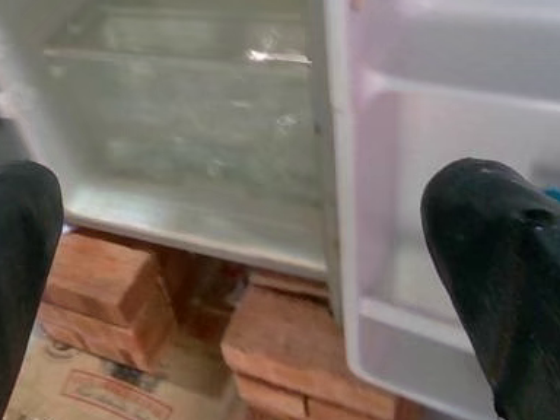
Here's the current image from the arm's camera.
> Along the viewing direction, how far away is the surface at (118,296) (millimetres)? A rough figure will do. Return JSON.
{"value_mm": 792}
> The surface at (349,121) is less than 160 millimetres from camera, true? Return JSON.
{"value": false}
> Of the surface at (161,378) and the surface at (304,299), which sits deeper in the scene? Return JSON.
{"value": "surface at (161,378)"}
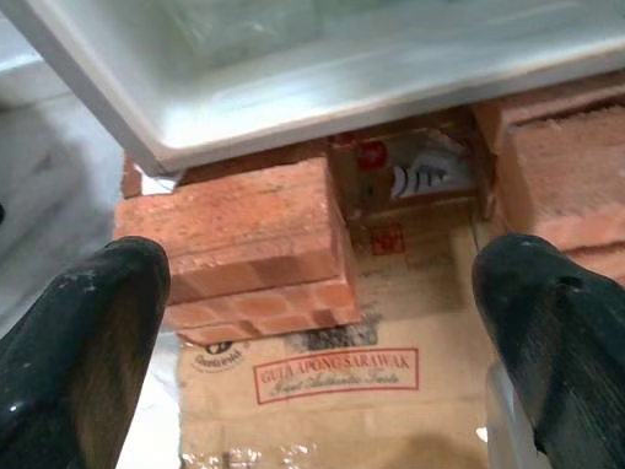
> Along the viewing direction, how far away is the surface at (77,165) (millimetres)? A rough figure will do. Return JSON.
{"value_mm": 825}
> The surface at (4,171) is less than 500 millimetres from camera, true? Return JSON.
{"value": false}
> Of the surface at (271,386) and the surface at (68,53), which sits deeper in the scene? Return JSON.
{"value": "surface at (271,386)"}
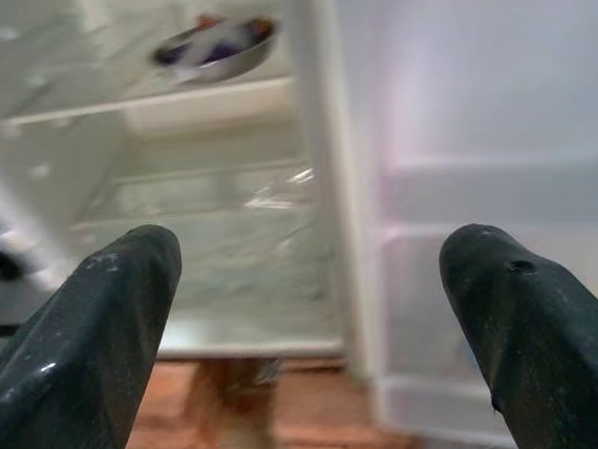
> Along the viewing direction, how far away is the surface at (294,58) (millimetres)? A rough figure will do. Return JSON.
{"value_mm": 311}
> The surface at (595,306) is less than 40 millimetres from camera, true? Return JSON.
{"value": false}
> Of the surface at (258,199) and the surface at (533,257), which sits deeper in the scene? Return JSON.
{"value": "surface at (258,199)"}
